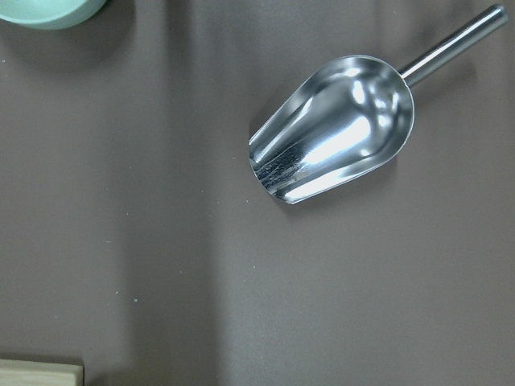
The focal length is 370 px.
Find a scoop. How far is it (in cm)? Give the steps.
Position in the image: (334, 129)
Edge pixels: (352, 55), (410, 133)
Size in the image = sqrt((410 - 352)^2 + (133 - 55)^2) = 97 px
Real size ≈ 8.1 cm
Distance from the camera = focal length * real size / size in the image = 370 * 8.1 / 97 = 30.9 cm
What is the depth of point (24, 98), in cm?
35.3
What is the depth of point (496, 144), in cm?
34.9
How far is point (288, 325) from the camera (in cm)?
35.5
